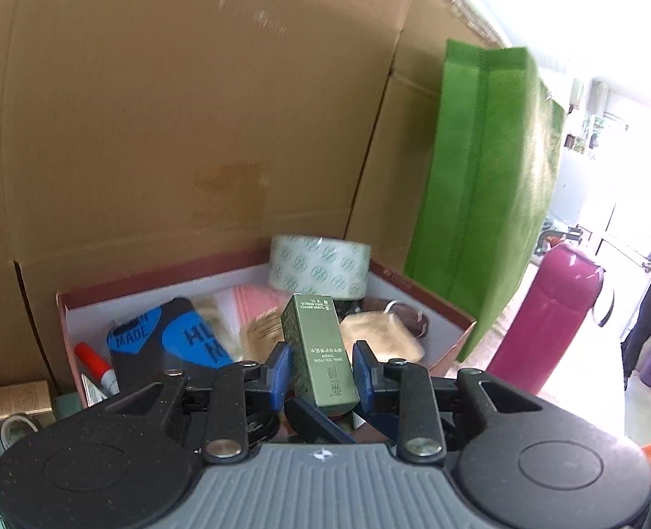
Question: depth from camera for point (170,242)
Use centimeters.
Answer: 23.4 cm.

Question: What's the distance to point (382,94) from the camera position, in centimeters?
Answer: 31.4 cm.

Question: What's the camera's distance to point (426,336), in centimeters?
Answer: 28.2 cm.

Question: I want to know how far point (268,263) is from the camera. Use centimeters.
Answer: 29.2 cm.

